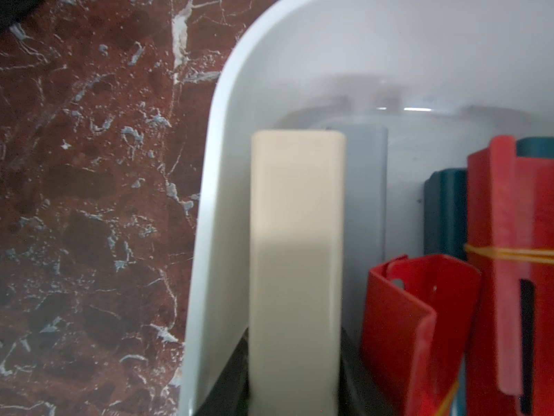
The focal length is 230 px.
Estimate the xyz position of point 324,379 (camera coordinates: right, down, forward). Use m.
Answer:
(0.014, 0.045, 0.066)

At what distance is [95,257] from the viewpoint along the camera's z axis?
0.530 feet

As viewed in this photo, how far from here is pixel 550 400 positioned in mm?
76

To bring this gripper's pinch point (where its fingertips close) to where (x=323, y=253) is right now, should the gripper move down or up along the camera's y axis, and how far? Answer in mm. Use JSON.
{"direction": "up", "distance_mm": 38}

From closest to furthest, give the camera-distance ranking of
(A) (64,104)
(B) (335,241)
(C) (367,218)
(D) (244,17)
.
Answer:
(B) (335,241) → (C) (367,218) → (D) (244,17) → (A) (64,104)

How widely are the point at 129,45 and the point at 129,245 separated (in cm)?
12.7

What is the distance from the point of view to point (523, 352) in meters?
0.080

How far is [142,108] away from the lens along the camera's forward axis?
0.529ft

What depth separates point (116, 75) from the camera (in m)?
0.166

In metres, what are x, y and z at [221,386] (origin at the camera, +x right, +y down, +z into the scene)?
(-0.015, 0.046, 0.067)

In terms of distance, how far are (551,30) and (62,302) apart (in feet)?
0.911

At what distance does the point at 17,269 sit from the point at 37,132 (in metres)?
0.089

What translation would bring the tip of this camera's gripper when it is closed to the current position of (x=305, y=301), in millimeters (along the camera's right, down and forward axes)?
(1, -25, -31)

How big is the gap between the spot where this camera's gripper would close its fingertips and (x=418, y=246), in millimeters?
83

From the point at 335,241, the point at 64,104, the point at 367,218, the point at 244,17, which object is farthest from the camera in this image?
the point at 64,104

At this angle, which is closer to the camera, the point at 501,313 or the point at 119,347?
the point at 501,313

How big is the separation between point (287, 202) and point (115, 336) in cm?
15.9

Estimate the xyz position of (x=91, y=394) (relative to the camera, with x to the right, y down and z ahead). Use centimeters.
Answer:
(-11.6, 11.0, 15.7)

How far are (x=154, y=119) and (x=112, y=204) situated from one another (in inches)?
2.32

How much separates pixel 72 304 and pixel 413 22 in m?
0.235

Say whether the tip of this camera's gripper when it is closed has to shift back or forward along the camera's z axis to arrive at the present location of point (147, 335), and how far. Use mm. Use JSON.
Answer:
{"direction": "forward", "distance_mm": 57}

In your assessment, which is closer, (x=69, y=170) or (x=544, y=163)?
(x=544, y=163)

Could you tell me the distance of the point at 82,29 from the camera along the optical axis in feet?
0.568

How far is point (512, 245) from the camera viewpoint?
66 mm

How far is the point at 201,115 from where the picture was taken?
0.504ft

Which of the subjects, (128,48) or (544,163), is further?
(128,48)

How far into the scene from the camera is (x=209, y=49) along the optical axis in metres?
0.155
